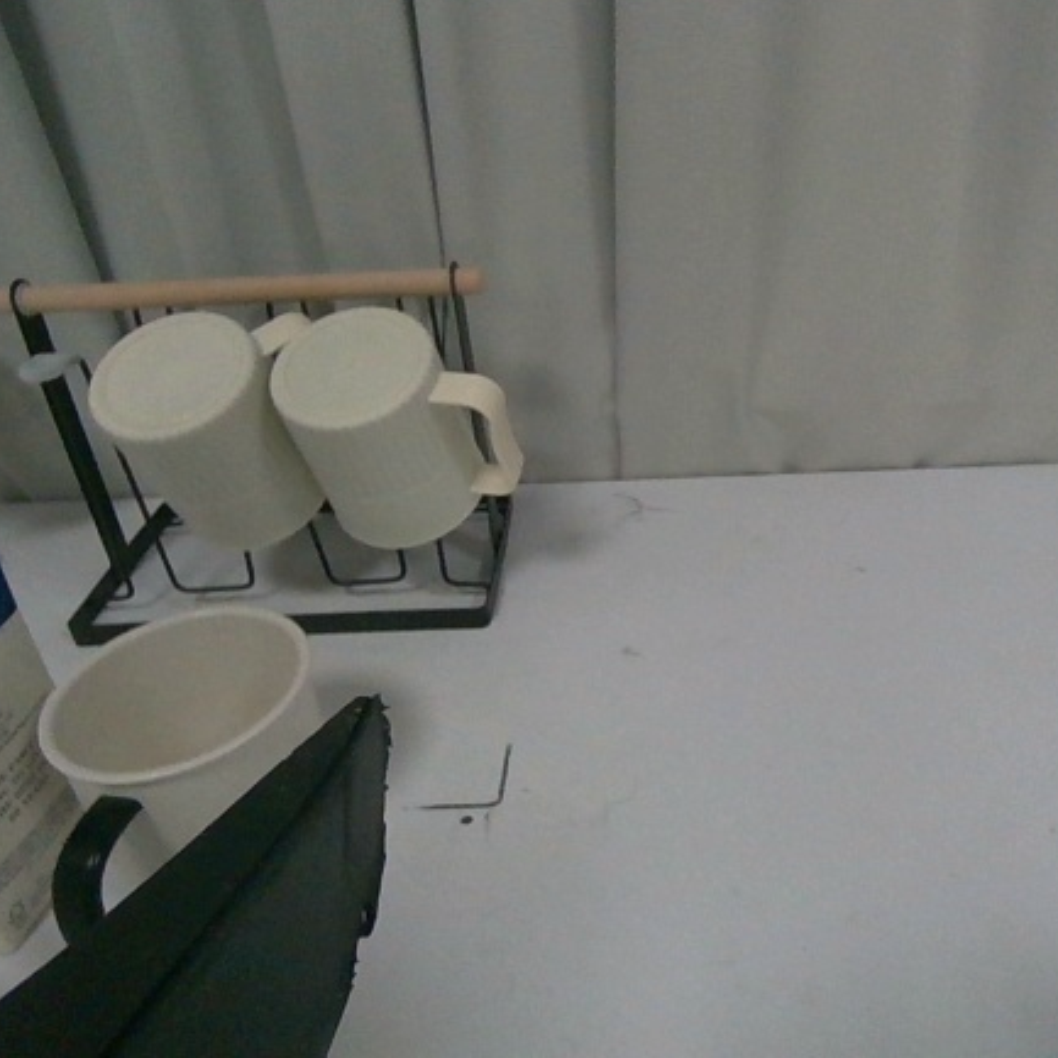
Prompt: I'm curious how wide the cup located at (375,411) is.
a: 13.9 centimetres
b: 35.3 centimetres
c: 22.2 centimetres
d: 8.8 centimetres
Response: d

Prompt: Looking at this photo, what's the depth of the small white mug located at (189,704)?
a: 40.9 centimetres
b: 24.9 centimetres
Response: a

